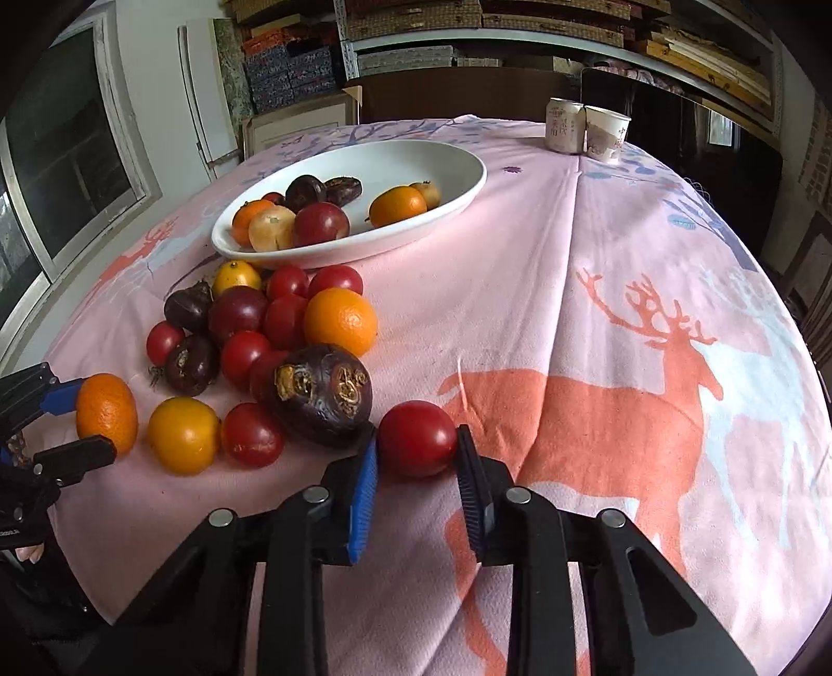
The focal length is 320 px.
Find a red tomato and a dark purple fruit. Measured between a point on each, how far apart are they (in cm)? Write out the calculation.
Red tomato: at (417, 438), depth ≈ 10.6 cm
Dark purple fruit: at (323, 392), depth ≈ 11.6 cm
Difference in the image plane ≈ 3.8 cm
Depth difference = 11.6 − 10.6 = 1.0 cm
Total distance = √(difference in the image plane² + depth difference²) = √(3.8² + 1.0²) = 3.9 cm
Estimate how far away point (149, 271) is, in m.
0.28
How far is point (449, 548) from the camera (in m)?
0.10
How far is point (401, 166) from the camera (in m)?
0.32
